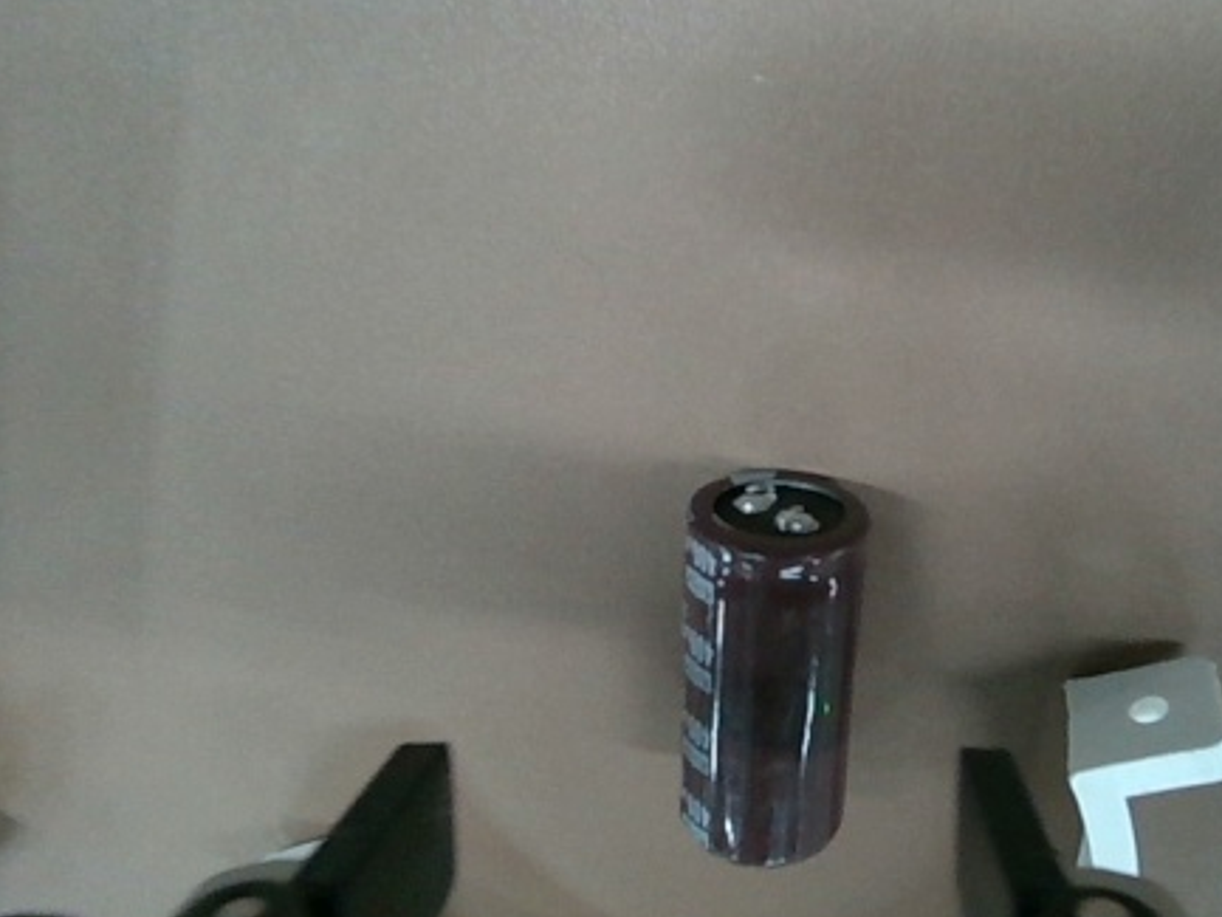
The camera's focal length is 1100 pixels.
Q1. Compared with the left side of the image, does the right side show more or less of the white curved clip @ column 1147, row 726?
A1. More.

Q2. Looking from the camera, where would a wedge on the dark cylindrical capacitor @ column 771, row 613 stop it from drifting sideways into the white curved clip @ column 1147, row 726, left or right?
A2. Right.

